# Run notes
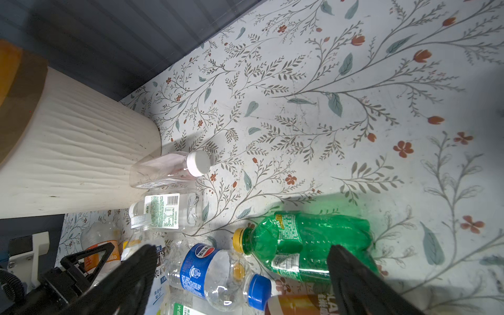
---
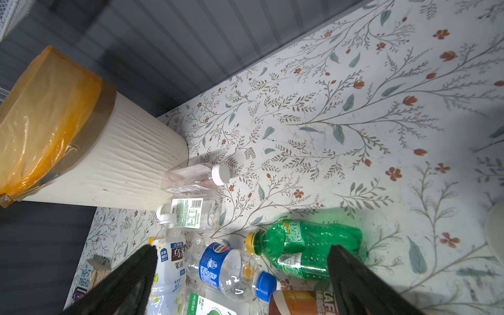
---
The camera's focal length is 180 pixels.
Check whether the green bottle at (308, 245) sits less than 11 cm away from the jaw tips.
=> no
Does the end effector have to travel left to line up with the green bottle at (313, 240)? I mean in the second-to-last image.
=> no
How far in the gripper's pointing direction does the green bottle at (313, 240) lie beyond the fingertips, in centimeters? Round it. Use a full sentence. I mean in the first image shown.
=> Along where the gripper points, the separation between its tips and the green bottle at (313, 240) is 6 cm.
